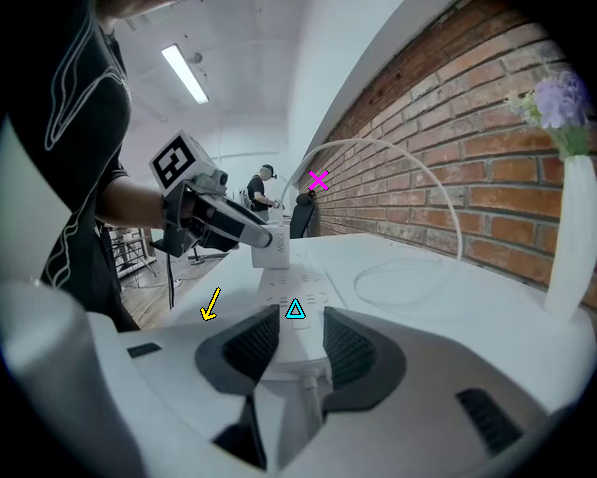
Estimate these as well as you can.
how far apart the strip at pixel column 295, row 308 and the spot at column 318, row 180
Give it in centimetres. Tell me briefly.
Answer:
Approximately 145 cm.
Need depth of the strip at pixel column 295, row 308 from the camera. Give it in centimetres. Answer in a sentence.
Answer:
I'd say 12 cm.
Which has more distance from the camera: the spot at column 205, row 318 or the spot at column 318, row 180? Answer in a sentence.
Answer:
The spot at column 318, row 180 is further away.
